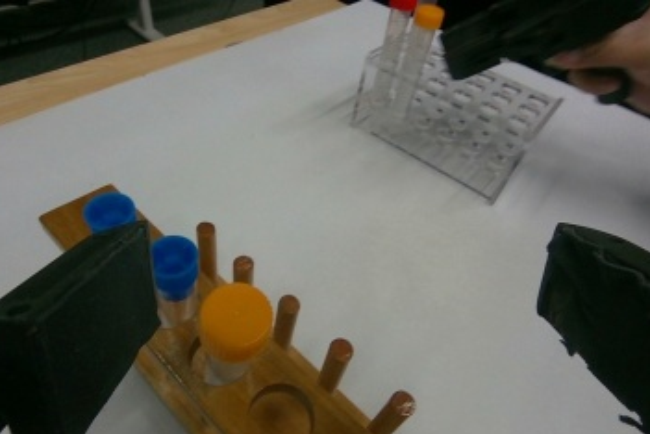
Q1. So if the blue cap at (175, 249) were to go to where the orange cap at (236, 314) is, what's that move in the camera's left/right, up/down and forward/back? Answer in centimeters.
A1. right: 2.3 cm, down: 1.7 cm, back: 1.7 cm

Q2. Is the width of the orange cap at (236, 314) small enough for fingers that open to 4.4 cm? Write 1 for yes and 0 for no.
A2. 1

